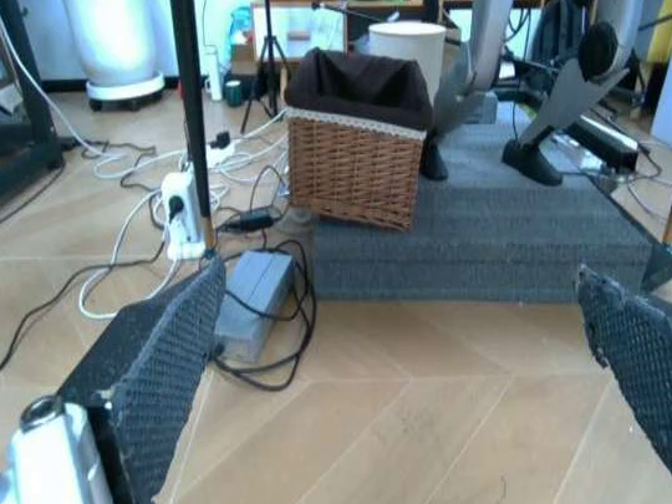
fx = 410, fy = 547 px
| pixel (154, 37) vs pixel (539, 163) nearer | pixel (539, 163) |
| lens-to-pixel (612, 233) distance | 89 centimeters |
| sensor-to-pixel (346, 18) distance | 208 centimeters |
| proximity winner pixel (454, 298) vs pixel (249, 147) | pixel (454, 298) |
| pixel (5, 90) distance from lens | 195 centimeters |
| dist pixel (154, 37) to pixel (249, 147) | 116 centimeters |
